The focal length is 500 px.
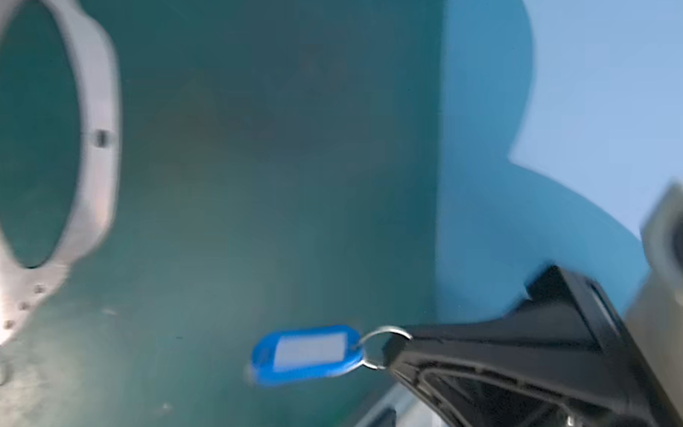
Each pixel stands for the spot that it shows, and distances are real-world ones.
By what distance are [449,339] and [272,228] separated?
196 millimetres

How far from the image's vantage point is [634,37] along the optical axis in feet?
2.103

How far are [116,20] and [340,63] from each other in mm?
237

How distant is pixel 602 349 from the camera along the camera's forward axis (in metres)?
0.218

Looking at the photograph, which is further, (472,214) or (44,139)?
(472,214)

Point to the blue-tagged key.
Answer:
(306, 352)

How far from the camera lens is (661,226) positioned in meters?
0.194

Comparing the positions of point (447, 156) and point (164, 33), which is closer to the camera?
point (164, 33)

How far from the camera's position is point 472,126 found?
28.75 inches

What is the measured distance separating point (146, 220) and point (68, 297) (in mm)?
56

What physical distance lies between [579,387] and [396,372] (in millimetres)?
65

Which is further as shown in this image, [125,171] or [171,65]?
[171,65]

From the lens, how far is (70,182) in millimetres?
224

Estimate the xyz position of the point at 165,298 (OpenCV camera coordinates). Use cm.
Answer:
(-10.6, 4.7, 28.8)

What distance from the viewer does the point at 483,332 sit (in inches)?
8.42

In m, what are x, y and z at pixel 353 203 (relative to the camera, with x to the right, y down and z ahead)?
(0.007, -0.009, 0.493)

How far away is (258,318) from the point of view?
1.229 feet

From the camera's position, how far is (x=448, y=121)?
72.5cm
